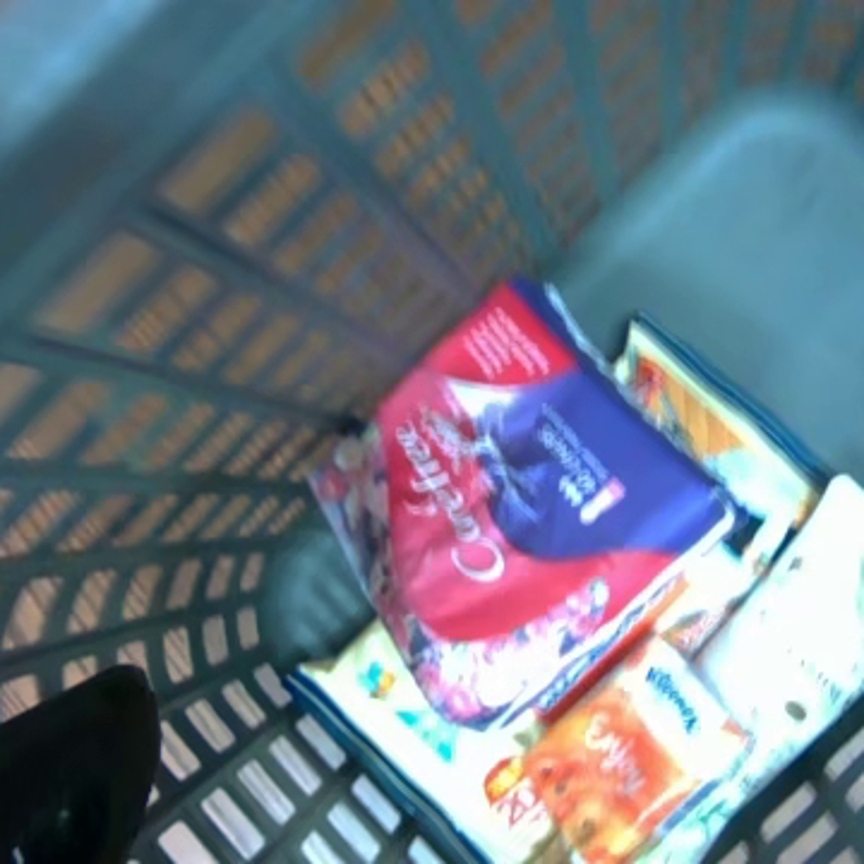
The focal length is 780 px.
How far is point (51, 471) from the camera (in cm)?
19.8
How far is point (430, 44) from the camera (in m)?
0.18
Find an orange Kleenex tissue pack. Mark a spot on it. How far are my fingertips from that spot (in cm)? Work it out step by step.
Where the fingertips would meet: at (542, 710), depth ≈ 9.5 cm
Orange Kleenex tissue pack: at (630, 759), depth ≈ 29.0 cm
Ahead = object depth − fingertip depth = 29.0 − 9.5 = 19.5 cm
Right of the fingertips ≈ 3.1 cm
Down from the fingertips ≈ 8.8 cm
Distance = √(ahead² + right² + down²) = √(19.5² + 3.1² + 8.8²) = 21.6 cm
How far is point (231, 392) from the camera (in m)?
0.23
